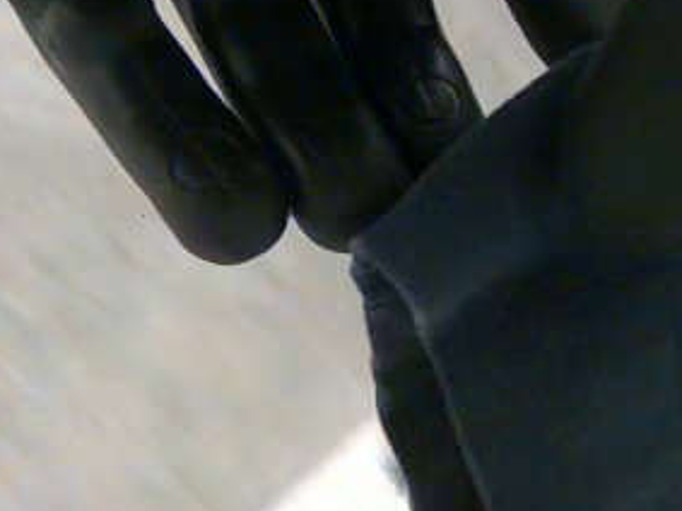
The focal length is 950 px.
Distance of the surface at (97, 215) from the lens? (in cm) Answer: Somewhere near 58.6 cm.
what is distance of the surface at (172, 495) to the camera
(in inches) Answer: 23.6 in.
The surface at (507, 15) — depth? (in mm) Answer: Maybe 646 mm.
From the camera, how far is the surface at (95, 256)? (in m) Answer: 0.586 m or so.
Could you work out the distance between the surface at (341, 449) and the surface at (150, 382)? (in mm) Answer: Looks like 129 mm.
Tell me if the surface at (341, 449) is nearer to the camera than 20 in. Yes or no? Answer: No.
